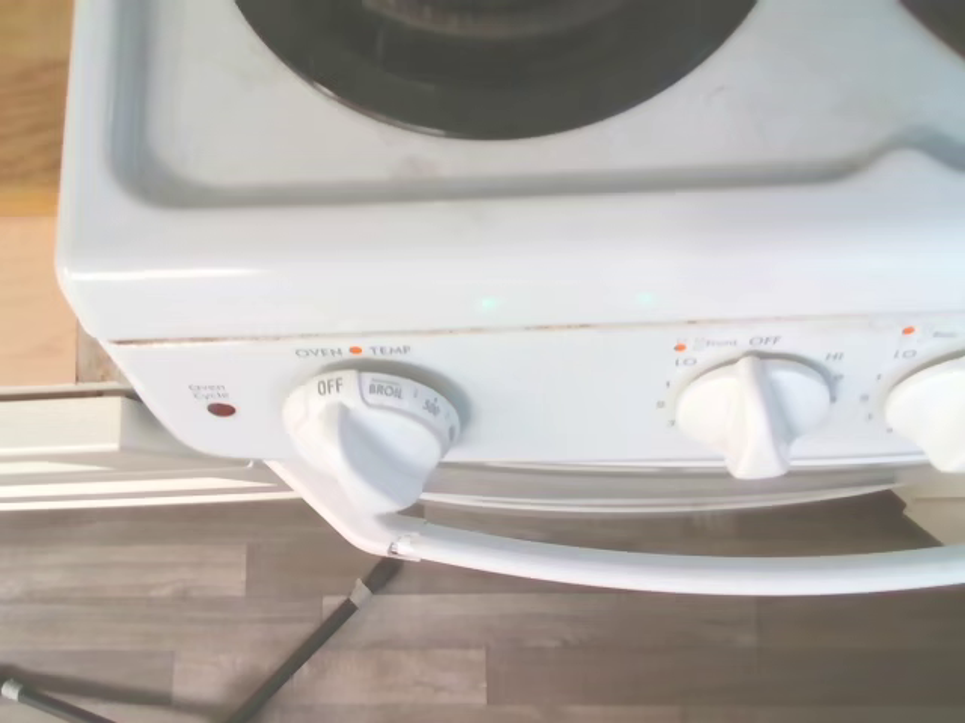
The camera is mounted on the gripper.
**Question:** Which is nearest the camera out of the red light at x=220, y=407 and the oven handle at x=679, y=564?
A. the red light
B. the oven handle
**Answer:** A

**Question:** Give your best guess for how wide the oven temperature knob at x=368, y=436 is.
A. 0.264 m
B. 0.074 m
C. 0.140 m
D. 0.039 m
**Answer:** D

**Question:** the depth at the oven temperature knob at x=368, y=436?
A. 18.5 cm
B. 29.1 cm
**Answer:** B

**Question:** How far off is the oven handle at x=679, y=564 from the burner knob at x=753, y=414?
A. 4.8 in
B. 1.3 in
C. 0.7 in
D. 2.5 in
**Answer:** A

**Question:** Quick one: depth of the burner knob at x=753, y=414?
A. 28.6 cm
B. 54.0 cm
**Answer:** A

